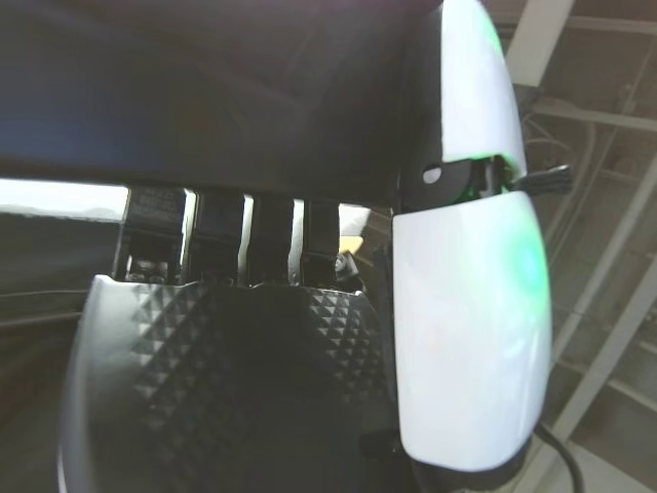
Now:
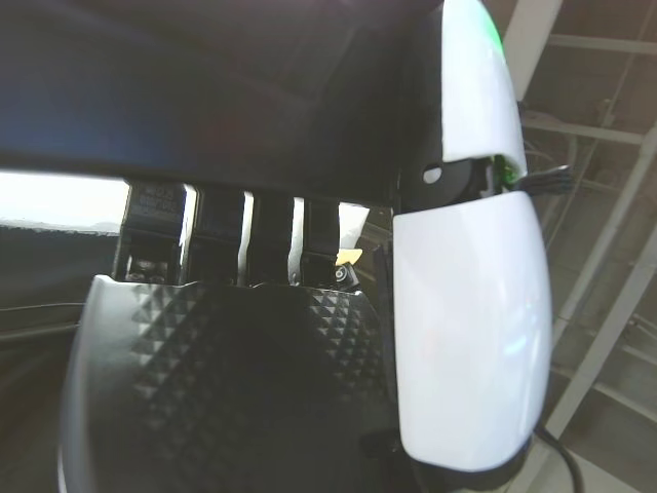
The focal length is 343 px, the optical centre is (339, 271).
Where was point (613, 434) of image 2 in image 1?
[626, 431]
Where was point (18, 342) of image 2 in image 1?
[19, 329]
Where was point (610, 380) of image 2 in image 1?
[625, 376]
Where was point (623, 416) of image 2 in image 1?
[638, 413]
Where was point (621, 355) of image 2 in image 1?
[637, 351]
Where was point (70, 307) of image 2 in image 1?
[71, 295]
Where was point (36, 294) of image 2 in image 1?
[36, 281]
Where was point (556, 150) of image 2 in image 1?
[574, 138]
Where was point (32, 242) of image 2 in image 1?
[31, 229]
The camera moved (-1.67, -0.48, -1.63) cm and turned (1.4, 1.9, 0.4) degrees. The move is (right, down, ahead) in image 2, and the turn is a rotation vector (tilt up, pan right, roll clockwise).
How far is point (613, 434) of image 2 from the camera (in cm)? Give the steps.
In image 1: (626, 431)
Lens distortion: too large to triangulate
Depth ≈ 224.8 cm
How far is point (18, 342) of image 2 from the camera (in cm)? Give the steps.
In image 1: (19, 329)
Lens distortion: too large to triangulate
Depth ≈ 47.9 cm
